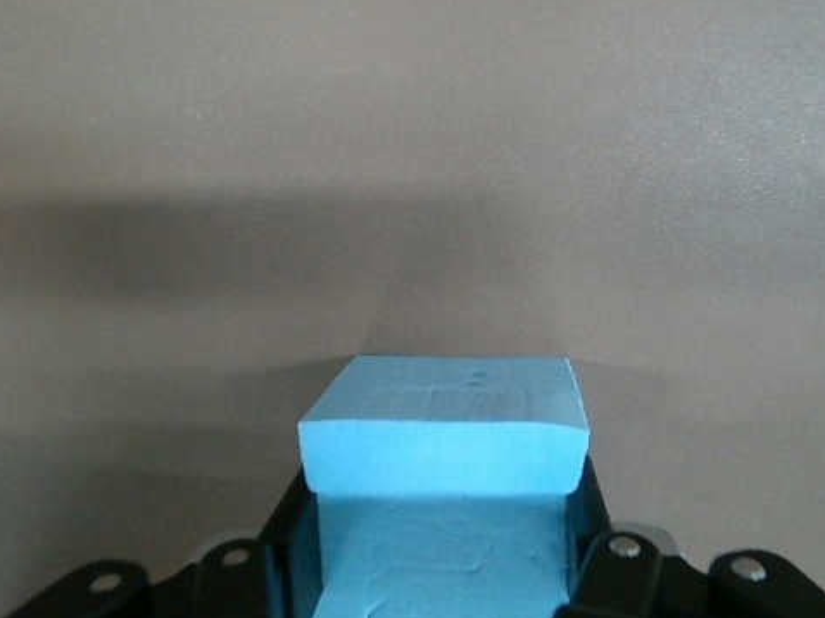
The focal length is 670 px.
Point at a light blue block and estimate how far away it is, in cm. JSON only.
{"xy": [404, 427], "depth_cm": 13.3}
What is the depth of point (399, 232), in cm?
19.0
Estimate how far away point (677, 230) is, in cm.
18.6
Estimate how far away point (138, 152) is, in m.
0.192
